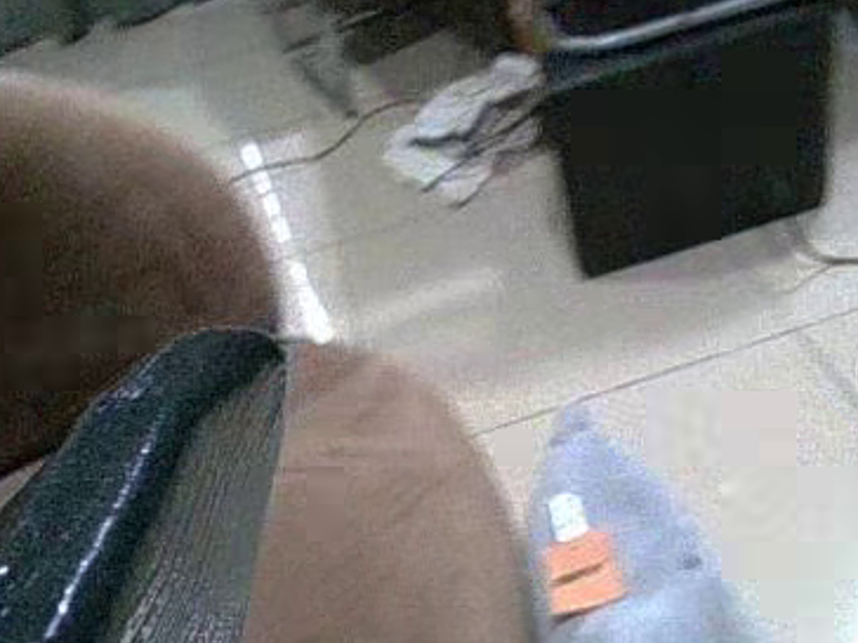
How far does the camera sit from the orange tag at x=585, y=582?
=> 55.1 cm
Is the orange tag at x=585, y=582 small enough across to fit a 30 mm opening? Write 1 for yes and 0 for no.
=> 0
